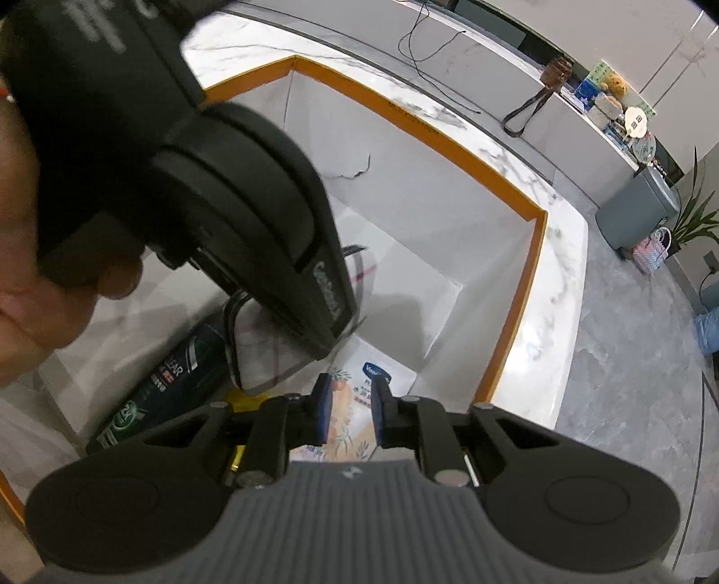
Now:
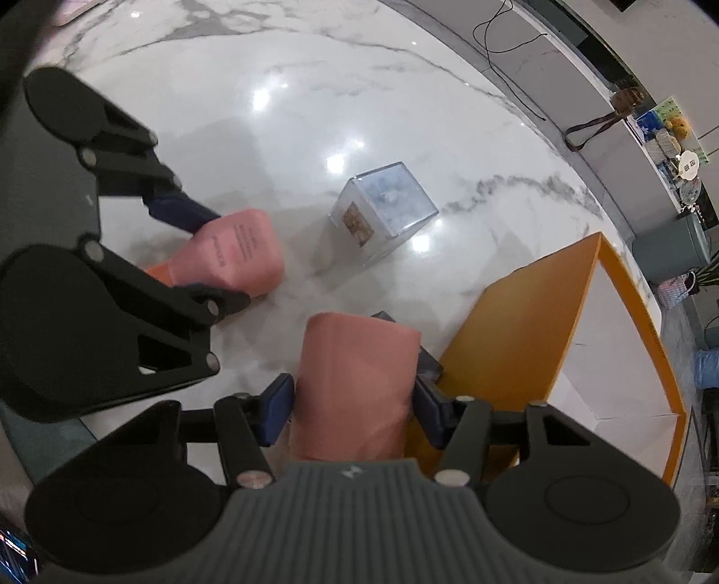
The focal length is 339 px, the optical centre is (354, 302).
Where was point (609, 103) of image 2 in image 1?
[539, 82]
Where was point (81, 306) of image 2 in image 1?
on the gripper
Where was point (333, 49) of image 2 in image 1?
[193, 55]
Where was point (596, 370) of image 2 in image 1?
[399, 204]
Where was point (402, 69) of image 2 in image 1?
[245, 56]
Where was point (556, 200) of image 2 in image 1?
hidden
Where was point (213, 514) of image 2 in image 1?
on the gripper
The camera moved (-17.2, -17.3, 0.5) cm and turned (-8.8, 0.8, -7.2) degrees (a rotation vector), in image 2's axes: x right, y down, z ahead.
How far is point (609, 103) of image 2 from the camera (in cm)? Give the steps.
In image 1: (539, 82)
Lens distortion: too large to triangulate
Estimated depth ≈ 94.6 cm
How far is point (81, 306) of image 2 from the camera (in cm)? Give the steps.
In image 1: it moves with the camera, so can't triangulate
Estimated depth ≈ 6.7 cm
